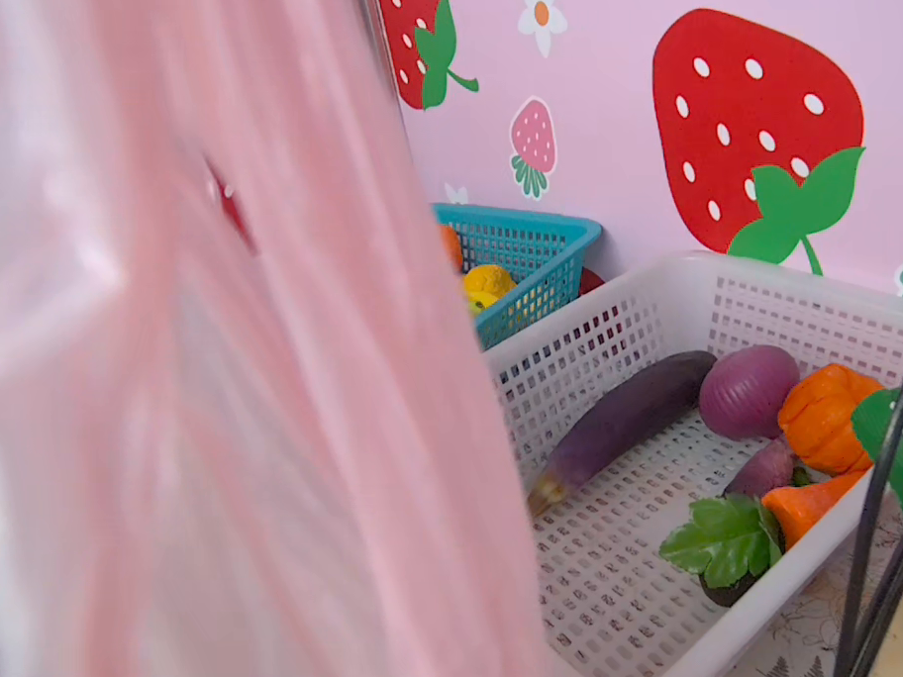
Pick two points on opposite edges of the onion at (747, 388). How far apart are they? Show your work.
True size ≈ 6.6 cm
Edges: (730, 437), (763, 346)
Apparent size = √((763 - 730)² + (437 - 346)²) = 97 px
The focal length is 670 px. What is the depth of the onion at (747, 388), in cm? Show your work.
Distance from the camera = focal length × true size / apparent size = 670 × 6.6 / 97 = 45.6 cm
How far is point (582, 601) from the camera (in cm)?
42.0
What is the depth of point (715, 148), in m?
0.522
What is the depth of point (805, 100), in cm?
45.3
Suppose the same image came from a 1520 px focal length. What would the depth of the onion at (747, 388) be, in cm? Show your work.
Distance from the camera = focal length × true size / apparent size = 1520 × 6.6 / 97 = 103.4 cm
